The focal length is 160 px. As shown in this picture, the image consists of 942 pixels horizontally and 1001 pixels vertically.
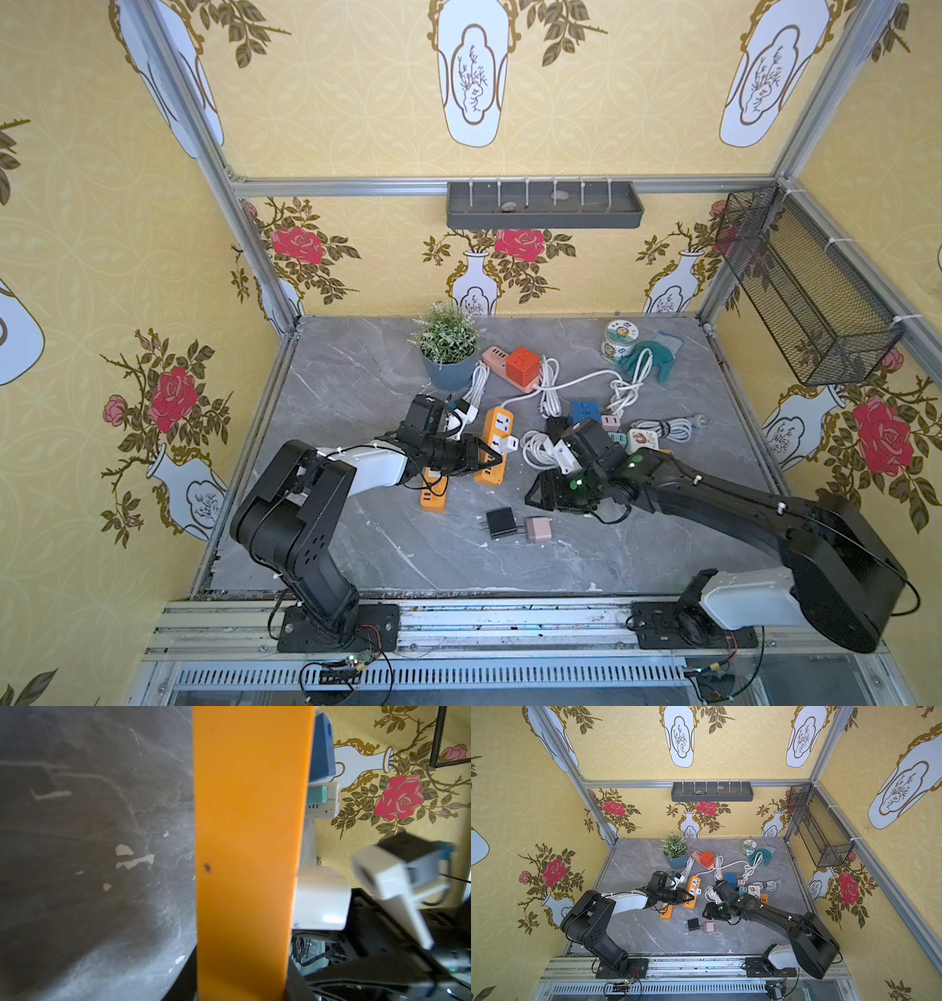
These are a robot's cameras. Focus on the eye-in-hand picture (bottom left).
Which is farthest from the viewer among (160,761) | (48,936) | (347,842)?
(347,842)

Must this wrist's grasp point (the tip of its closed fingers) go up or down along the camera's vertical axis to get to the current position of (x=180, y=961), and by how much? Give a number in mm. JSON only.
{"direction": "down", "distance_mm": 38}

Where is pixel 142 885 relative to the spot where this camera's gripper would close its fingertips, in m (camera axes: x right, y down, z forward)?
(-0.065, -0.027, 0.017)

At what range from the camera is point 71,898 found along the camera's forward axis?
0.084 metres

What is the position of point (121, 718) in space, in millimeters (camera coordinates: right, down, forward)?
(-70, -74, 100)

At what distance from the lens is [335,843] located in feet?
2.127

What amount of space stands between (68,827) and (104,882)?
0.031m

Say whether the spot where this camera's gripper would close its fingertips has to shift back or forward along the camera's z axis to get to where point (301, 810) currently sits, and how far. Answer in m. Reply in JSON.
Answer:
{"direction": "back", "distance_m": 0.050}

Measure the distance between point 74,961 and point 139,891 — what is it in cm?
4.2

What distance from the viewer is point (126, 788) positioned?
0.338 ft

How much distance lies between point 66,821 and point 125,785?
0.117 ft

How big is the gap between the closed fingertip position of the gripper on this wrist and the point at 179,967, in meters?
0.077

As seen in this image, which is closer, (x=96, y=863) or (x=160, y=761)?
(x=96, y=863)

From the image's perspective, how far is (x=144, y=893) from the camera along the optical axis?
11.3 cm

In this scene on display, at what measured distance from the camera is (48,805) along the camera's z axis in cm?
7.7

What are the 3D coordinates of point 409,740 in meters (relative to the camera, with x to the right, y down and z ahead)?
(0.479, -0.283, 0.455)

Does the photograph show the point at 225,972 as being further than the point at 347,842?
No

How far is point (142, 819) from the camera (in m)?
0.111

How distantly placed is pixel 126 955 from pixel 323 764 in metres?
0.234

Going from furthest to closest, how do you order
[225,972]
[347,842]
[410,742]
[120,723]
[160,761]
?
1. [347,842]
2. [410,742]
3. [160,761]
4. [120,723]
5. [225,972]

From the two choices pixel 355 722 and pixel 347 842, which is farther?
pixel 347 842

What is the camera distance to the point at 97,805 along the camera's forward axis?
0.091m

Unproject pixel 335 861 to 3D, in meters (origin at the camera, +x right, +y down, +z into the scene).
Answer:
(0.401, 0.046, 0.670)

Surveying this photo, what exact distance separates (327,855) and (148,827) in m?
0.715

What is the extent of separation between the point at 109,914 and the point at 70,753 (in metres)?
0.082

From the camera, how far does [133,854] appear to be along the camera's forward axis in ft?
0.352

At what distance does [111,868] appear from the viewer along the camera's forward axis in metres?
0.097
